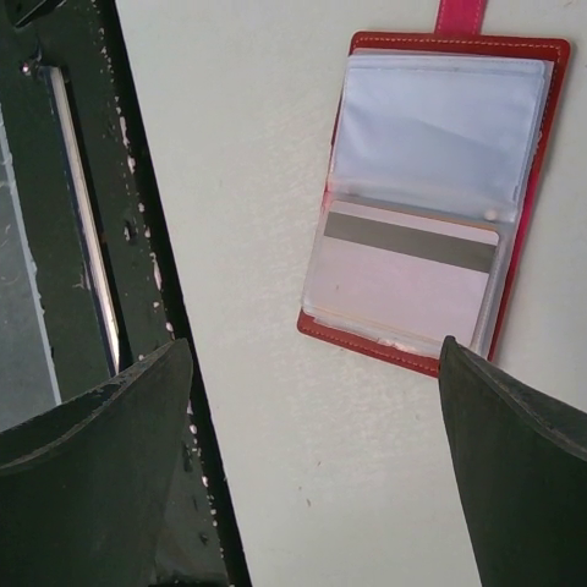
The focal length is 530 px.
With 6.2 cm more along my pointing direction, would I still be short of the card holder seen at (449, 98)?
Yes
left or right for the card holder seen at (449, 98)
It's right for the card holder seen at (449, 98).
